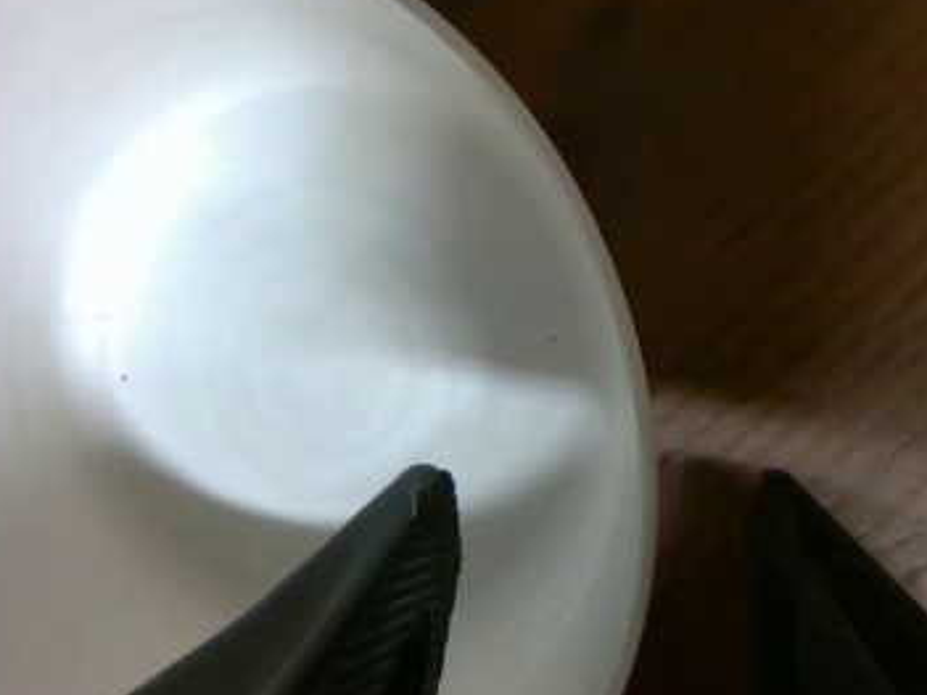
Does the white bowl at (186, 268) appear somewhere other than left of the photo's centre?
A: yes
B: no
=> B
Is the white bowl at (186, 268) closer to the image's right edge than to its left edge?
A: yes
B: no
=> B
